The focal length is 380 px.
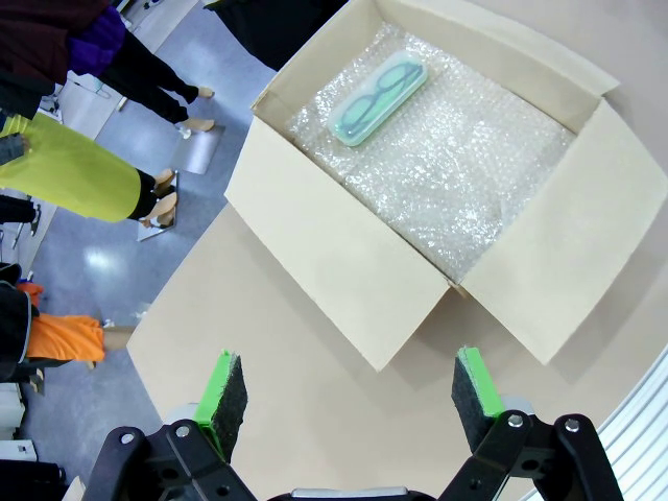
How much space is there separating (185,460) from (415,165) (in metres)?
0.440

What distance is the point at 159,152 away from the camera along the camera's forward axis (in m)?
2.227

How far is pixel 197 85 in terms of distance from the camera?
2243 millimetres

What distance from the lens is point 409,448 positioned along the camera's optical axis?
0.404 metres

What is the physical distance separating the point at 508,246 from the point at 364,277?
0.150 meters

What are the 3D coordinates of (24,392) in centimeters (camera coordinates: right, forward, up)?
(-290.3, 252.6, -128.1)

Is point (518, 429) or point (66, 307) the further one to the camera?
point (66, 307)

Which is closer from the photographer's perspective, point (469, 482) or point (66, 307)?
point (469, 482)

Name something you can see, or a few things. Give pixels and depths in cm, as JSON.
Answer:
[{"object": "box", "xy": [334, 283], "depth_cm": 41.7}, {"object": "mint case", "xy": [376, 99], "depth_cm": 48.5}]

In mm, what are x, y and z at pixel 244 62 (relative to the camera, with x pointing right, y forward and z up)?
(-548, 2086, 1203)

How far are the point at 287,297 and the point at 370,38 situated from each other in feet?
1.347

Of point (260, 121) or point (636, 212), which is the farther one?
point (260, 121)

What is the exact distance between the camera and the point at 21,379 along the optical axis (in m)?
2.325

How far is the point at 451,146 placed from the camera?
0.447 m

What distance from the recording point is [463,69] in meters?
0.456

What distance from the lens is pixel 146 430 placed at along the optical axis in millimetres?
1697

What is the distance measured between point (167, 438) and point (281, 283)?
43.9 cm

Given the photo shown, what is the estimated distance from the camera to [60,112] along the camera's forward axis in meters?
3.491
